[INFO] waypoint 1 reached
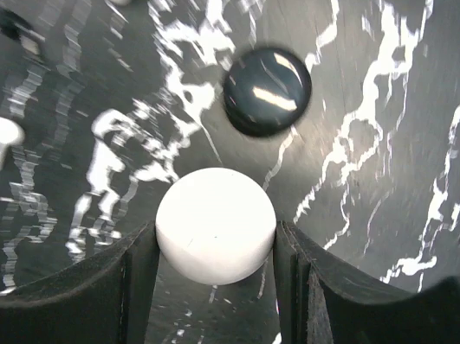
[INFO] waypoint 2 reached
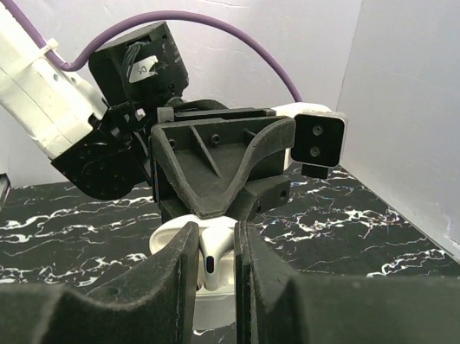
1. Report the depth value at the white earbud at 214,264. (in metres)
Around 0.140 m.
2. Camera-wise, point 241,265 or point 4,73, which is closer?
I'd say point 241,265.
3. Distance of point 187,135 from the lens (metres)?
It's about 0.214 m away.
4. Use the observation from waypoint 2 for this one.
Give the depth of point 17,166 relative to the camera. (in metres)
Maybe 0.671 m.
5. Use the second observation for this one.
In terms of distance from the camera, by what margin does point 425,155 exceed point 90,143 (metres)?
Looks like 0.346 m.
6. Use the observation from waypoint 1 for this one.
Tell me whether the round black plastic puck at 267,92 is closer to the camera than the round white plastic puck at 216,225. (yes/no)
no
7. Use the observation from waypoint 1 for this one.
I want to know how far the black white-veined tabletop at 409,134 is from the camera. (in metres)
The camera is 0.196 m from the black white-veined tabletop at 409,134.
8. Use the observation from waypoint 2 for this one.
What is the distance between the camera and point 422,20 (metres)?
About 0.619 m.
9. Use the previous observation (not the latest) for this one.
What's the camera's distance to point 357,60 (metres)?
Close to 0.197 m.
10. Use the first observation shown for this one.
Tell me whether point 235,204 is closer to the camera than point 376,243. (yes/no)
yes
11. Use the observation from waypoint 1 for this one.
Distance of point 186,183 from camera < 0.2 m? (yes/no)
yes
